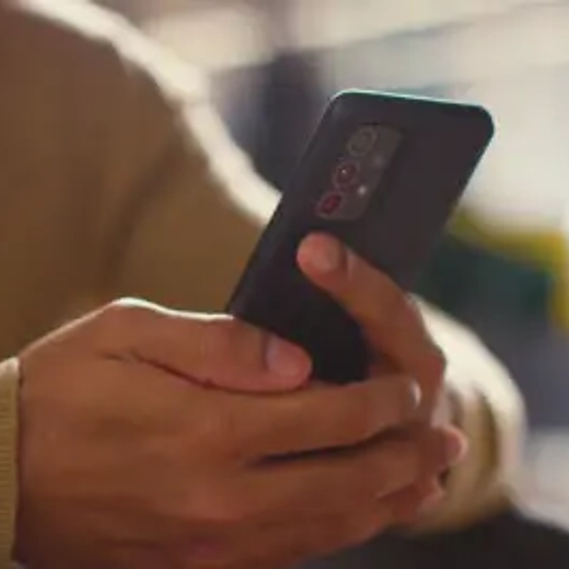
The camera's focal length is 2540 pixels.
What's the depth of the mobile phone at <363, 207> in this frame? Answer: 1.116 m
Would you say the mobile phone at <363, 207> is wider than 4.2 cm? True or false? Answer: true
